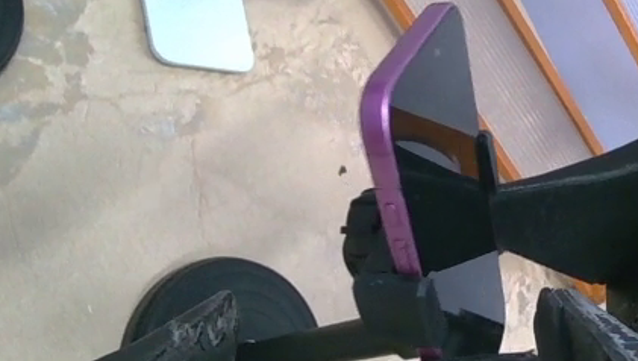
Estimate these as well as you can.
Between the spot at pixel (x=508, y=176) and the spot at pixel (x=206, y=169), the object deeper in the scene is the spot at pixel (x=508, y=176).
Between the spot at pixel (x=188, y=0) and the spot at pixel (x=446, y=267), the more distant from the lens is the spot at pixel (x=188, y=0).
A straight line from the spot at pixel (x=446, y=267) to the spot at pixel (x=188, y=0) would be 27 cm long.
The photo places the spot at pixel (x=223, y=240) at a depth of 37 cm.
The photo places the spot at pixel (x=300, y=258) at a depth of 40 cm.
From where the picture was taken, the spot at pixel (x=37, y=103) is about 33 cm away.
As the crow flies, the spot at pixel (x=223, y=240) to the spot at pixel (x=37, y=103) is 11 cm.
